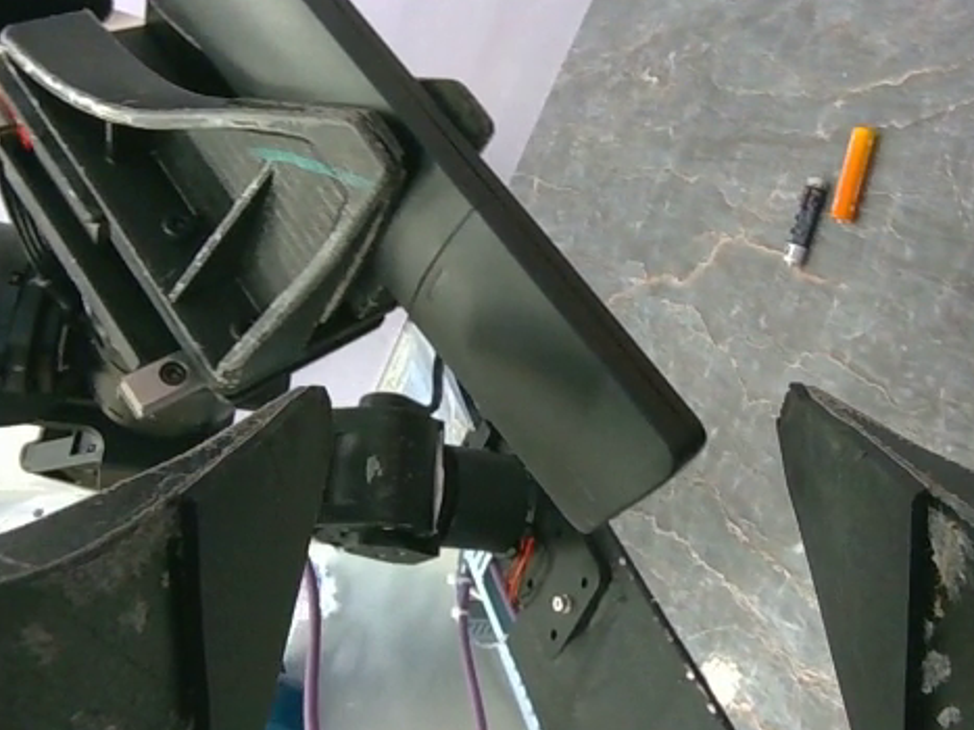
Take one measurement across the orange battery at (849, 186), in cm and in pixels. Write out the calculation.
True size ~ 4.4 cm
Endpoints: (840, 221), (866, 127)
Size in the image = sqrt((866 - 840)**2 + (221 - 127)**2) = 98 px
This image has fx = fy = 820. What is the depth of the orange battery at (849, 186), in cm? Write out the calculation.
Depth = focal length * true size / size in the image = 820 * 4.4 / 98 = 36.8 cm
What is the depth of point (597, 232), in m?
0.551
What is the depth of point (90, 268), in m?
0.196
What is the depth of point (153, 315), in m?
0.196
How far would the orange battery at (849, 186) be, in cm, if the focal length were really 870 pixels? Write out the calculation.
Depth = focal length * true size / size in the image = 870 * 4.4 / 98 = 39.1 cm
